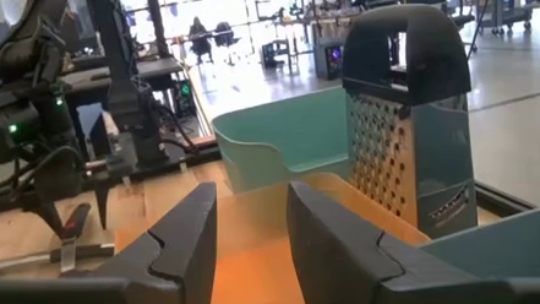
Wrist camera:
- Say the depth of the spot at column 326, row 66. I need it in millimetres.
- 4628 mm
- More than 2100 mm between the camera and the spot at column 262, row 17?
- yes
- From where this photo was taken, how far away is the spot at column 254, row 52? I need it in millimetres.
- 5089 mm
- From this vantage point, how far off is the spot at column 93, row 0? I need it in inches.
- 24.0 in
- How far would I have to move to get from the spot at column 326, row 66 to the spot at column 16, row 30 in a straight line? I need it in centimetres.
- 434.9 cm
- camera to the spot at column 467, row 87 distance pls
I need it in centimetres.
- 33.2 cm
